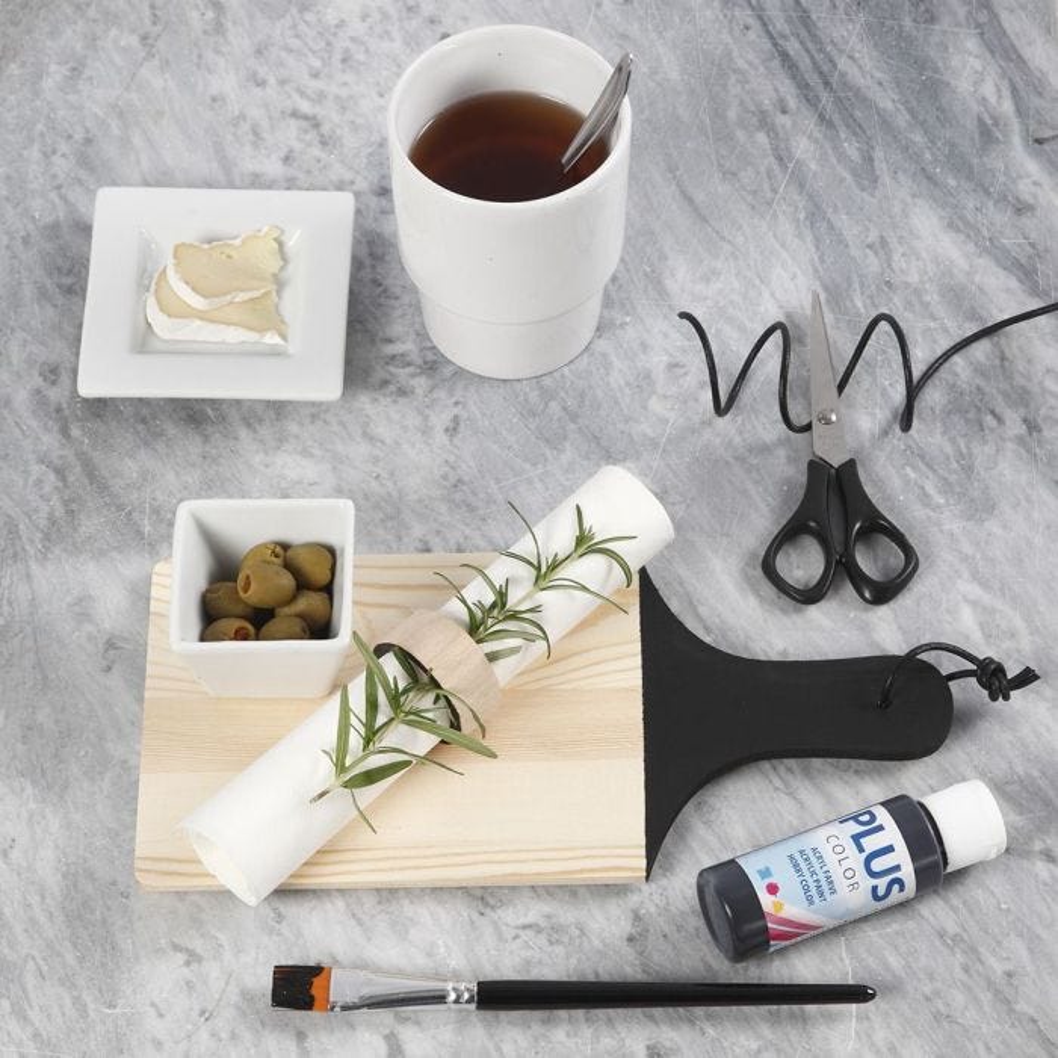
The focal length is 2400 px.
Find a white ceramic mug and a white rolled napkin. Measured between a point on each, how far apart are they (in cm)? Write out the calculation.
White ceramic mug: at (507, 247), depth ≈ 80.8 cm
White rolled napkin: at (300, 767), depth ≈ 78.9 cm
Gap in the image plane ≈ 18.6 cm
Depth gap = 80.8 − 78.9 = 1.9 cm
Straight-line distance = √(gap in the image plane² + depth gap²) = √(18.6² + 1.9²) = 18.7 cm
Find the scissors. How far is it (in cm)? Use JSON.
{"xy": [836, 498], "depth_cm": 87.5}
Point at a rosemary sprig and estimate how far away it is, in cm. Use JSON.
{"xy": [437, 700], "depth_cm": 80.1}
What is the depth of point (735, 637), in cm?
86.6
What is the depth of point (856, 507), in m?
0.865
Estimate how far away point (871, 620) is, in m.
0.867
